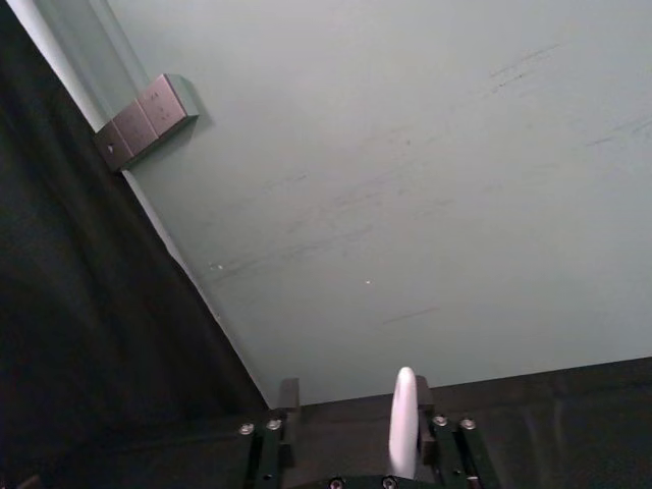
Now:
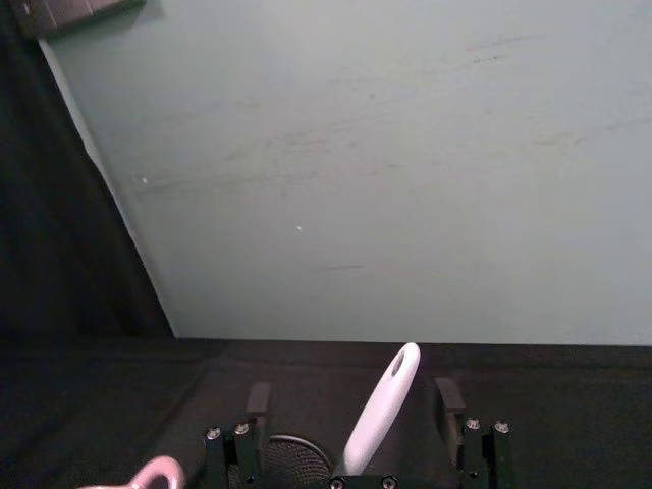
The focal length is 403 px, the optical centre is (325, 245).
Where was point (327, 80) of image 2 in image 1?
[363, 140]
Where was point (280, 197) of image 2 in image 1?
[343, 256]
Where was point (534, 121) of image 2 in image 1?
[580, 124]
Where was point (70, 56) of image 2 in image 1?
[147, 177]
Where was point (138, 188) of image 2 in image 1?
[215, 276]
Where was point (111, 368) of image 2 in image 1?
[213, 448]
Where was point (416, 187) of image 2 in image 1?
[474, 218]
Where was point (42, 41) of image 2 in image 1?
[124, 170]
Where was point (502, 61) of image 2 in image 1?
[529, 77]
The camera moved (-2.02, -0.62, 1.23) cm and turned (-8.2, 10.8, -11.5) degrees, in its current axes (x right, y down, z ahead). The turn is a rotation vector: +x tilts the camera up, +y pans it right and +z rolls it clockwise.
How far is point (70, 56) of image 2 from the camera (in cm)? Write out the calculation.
Match in image 1: (147, 177)
Lens distortion: small
Corrected for the turn = (147, 177) rotated by (8.2, -10.8, 11.5) degrees = (63, 56)
Disparity in x = 63 - 70 = -7 px, too small to triangulate
Estimated depth ≈ 77.2 cm
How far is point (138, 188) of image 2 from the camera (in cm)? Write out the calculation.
Match in image 1: (215, 276)
Lens distortion: small
Corrected for the turn = (215, 276) rotated by (8.2, -10.8, 11.5) degrees = (129, 186)
Disparity in x = 129 - 138 = -9 px, too small to triangulate
Estimated depth ≈ 85.9 cm
